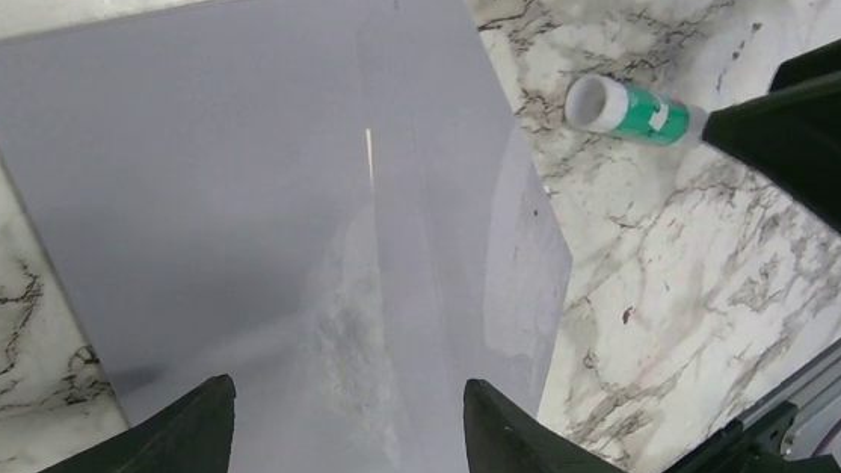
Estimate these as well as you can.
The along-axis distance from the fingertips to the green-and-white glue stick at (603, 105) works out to 116 millimetres.
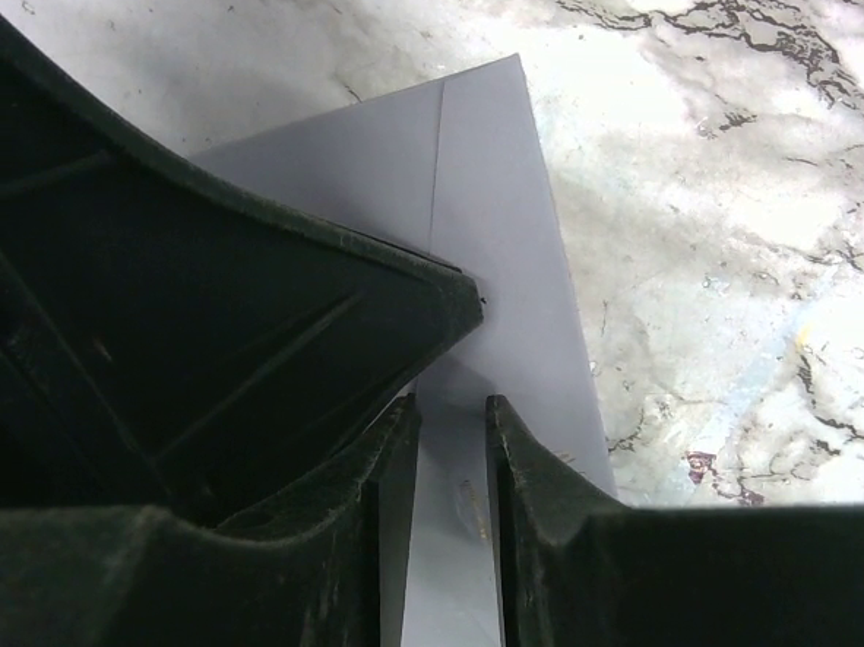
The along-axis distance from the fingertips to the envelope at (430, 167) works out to 40 millimetres.
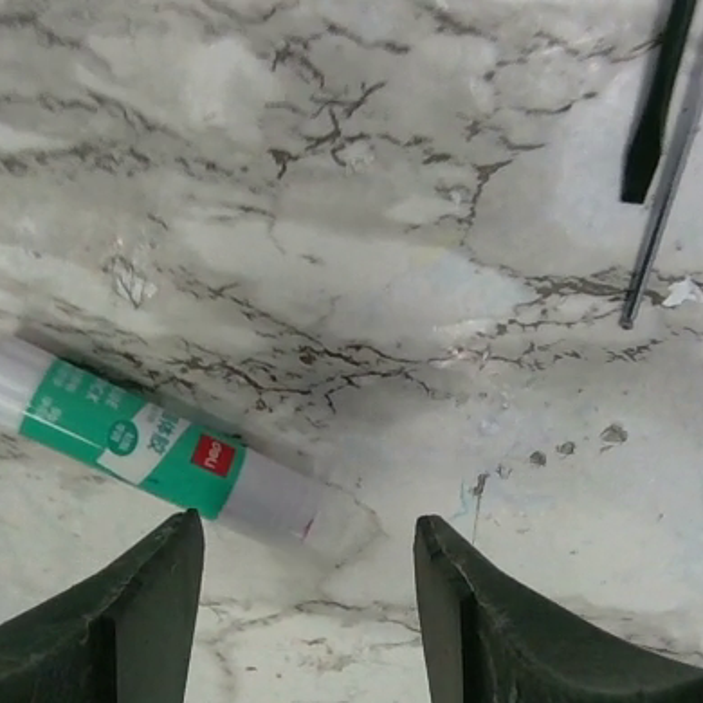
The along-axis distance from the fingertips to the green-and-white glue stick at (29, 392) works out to 22 millimetres.
